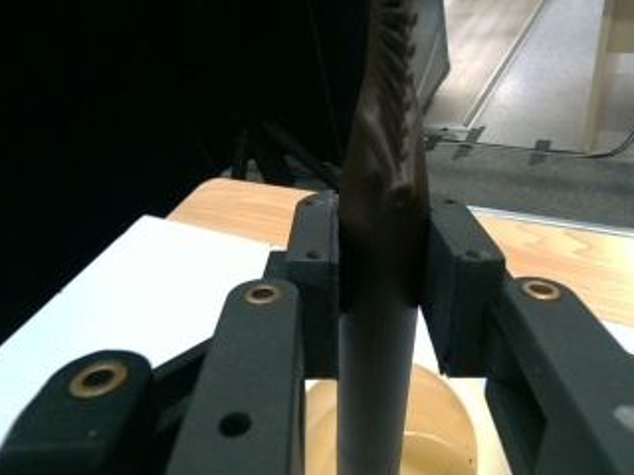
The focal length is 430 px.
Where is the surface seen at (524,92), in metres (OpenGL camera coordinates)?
(0.833, 0.586, -1.670)

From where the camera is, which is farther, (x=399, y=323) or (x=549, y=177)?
(x=549, y=177)

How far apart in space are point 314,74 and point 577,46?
1356 mm

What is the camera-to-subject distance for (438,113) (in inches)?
68.06

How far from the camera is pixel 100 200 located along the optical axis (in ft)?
3.528

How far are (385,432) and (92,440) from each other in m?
0.086

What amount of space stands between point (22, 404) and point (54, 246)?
733 millimetres

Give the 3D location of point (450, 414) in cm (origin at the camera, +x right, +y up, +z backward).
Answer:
(6.6, -8.7, -20.7)

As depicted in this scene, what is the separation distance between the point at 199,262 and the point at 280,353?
386mm

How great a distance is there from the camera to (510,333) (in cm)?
6.9

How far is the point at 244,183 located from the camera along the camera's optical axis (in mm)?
550

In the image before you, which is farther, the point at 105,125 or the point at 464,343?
the point at 105,125

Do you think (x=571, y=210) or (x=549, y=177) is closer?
(x=571, y=210)

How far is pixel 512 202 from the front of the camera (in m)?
1.289

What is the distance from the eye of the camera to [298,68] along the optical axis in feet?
3.978

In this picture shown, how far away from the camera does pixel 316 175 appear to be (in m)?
1.450

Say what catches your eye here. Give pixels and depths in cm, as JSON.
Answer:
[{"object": "cup", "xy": [432, 416], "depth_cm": 21.7}, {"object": "utensil", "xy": [383, 198], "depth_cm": 8.6}]

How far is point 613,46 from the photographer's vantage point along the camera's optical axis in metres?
1.115
